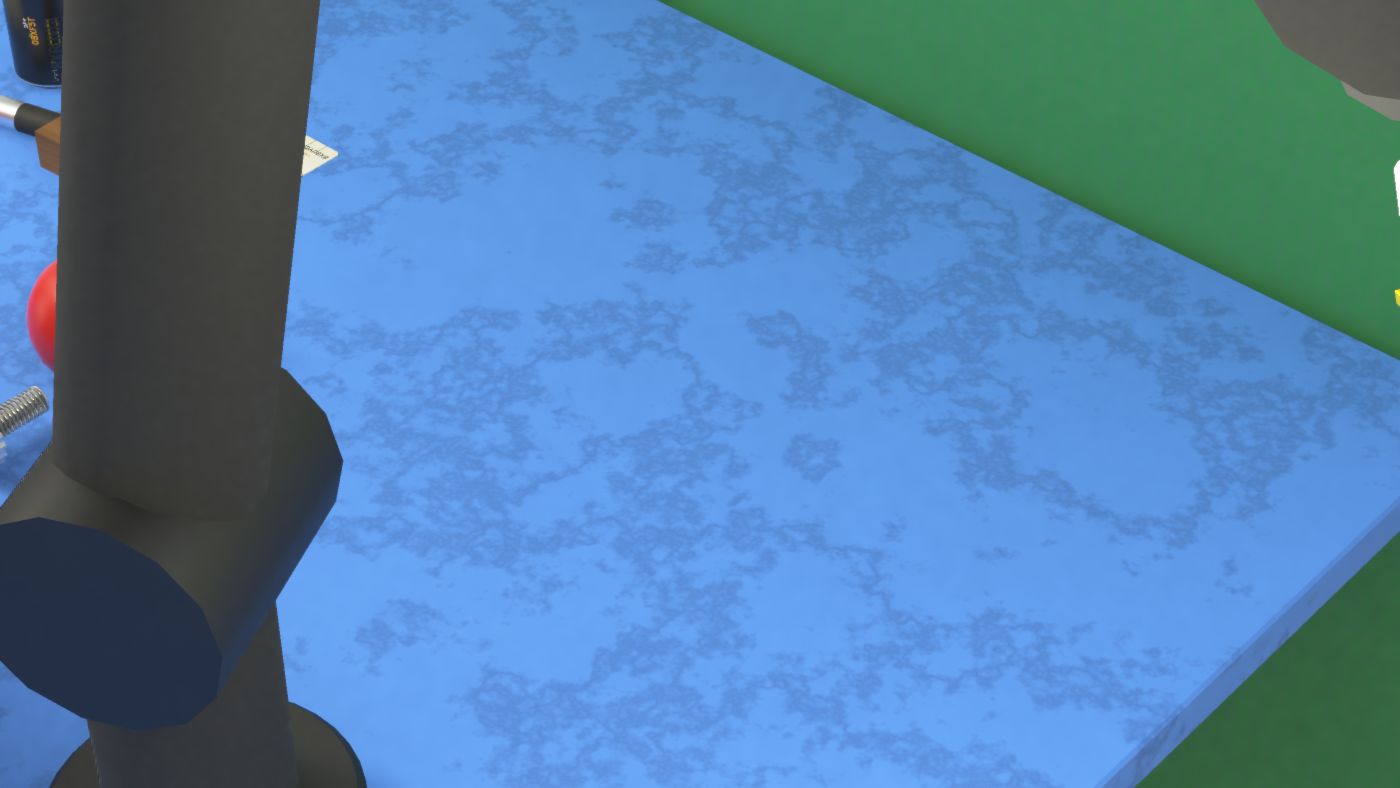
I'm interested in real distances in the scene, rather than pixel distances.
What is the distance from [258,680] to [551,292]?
460 millimetres

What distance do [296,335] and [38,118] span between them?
25.9cm

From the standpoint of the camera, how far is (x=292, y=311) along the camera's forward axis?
55.42 inches

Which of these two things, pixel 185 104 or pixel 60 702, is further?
pixel 60 702

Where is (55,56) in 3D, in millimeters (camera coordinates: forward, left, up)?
(1561, 399, 209)

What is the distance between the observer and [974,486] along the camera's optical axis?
1.302m

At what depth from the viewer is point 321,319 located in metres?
1.402

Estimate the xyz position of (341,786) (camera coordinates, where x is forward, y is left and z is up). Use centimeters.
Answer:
(109.1, 15.5, -17.0)

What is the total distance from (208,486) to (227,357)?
2.45 inches

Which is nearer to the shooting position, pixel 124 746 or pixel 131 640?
pixel 131 640

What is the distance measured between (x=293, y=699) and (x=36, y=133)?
0.481 m

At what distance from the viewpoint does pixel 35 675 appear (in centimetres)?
96.6

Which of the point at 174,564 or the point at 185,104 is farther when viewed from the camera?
the point at 174,564

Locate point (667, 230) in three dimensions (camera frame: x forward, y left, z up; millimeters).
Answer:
(1473, 19, 96)

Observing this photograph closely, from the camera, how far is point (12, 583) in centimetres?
93.6

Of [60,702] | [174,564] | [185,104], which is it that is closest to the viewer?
[185,104]

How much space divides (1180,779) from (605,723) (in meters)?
0.654

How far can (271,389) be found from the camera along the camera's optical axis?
3.005ft

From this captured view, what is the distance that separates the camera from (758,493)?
1296 mm

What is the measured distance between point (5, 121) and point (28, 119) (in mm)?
18

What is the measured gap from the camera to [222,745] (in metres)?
1.010

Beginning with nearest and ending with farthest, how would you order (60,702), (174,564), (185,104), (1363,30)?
(1363,30), (185,104), (174,564), (60,702)

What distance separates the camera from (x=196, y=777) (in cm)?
101.5
